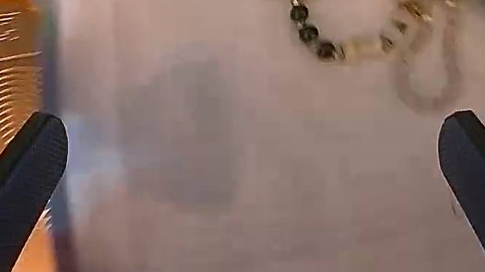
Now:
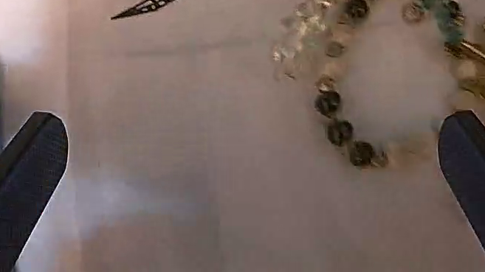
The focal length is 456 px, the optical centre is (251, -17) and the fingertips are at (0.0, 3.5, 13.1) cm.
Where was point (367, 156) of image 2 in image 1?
[330, 51]
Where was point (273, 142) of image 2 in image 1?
[259, 40]
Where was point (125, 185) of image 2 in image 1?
[152, 74]
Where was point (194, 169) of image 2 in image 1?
[203, 60]
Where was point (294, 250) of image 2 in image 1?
[278, 120]
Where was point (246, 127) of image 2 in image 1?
[240, 29]
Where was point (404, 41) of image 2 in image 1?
out of view
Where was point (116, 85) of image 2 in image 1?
[146, 4]
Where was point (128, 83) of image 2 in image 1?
[154, 3]
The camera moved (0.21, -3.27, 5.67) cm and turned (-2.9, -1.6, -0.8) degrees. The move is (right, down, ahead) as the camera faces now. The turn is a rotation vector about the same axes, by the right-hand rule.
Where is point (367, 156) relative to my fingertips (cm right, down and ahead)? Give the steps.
In image 1: (330, 51)
Lens distortion: too large to triangulate
Estimated depth ≈ 12.7 cm
Right of the camera ≈ 3.5 cm
Down from the camera ≈ 5.2 cm
From the fingertips = (right, down, depth) − fingertips = (3.5, 5.2, 12.7) − (0.0, 3.5, 13.1) = (3.5, 1.7, -0.4) cm
Is that point where the fingertips would close? maybe
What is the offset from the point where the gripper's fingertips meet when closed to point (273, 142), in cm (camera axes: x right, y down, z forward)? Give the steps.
In image 1: (259, 40)
Lens distortion: small
Corrected for the turn = (259, 40) rotated by (2.9, 1.6, 0.8) degrees = (271, 17)
Shift in y = 17 − 142 = -125 px
Pixels from centre = 17 − (-17) = 34 px
Depth = (focal length × move down − pixels from centre × move ahead) ÷ shift = (456 × (-3.27) − 34 × 5.67) ÷ (-125) = (-1491.12 − 192.78) ÷ (-125) = -1683.9 ÷ (-125) = 13.5 cm
Right of the camera ≈ 0.7 cm
Down from the camera ≈ 4.9 cm
From the fingertips = (right, down, depth) − fingertips = (0.7, 4.9, 13.5) − (0.0, 3.5, 13.1) = (0.7, 1.4, 0.4) cm
Is that point where the fingertips would close? maybe
